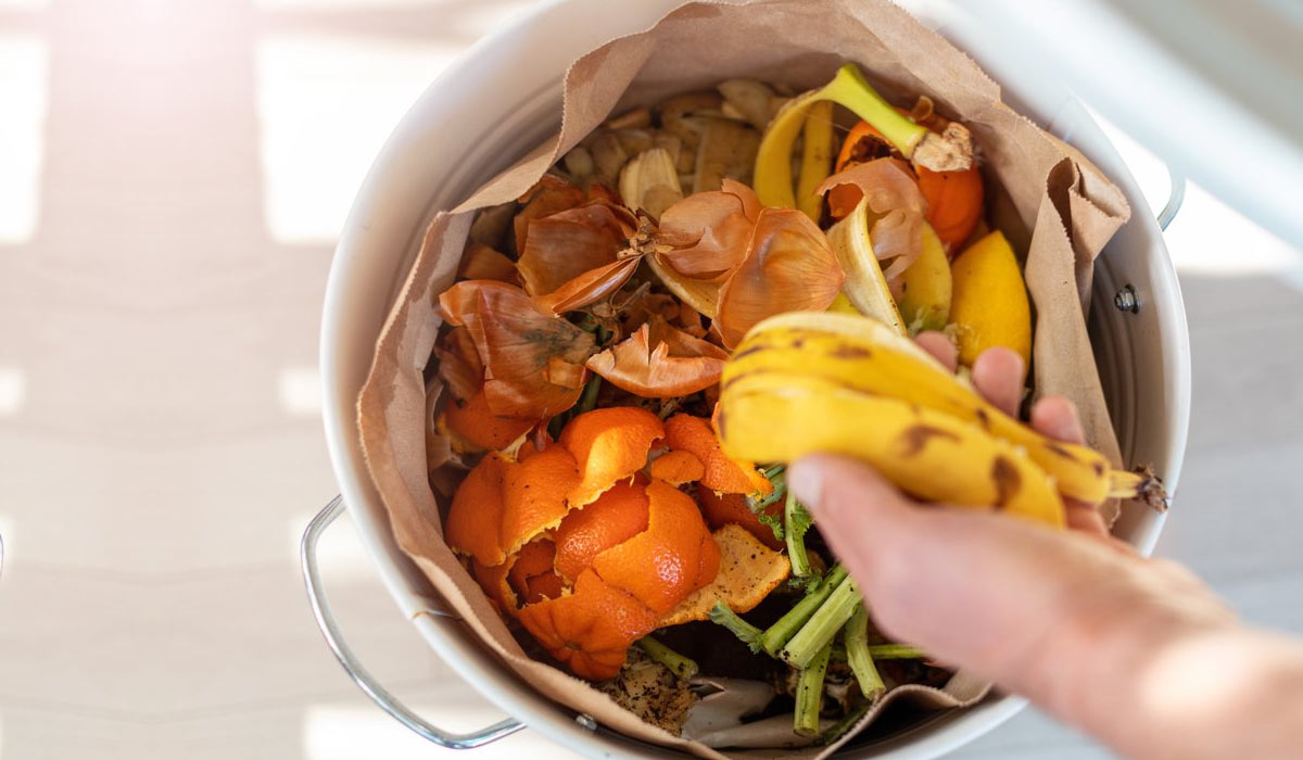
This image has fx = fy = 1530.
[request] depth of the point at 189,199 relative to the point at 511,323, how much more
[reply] Approx. 0.204 m.
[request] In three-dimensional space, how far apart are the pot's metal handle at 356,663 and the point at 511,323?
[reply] Approx. 0.160 m.
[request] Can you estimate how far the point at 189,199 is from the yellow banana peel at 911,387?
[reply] Approx. 0.508 m.
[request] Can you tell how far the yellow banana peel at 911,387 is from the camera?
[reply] Approx. 0.508 m.
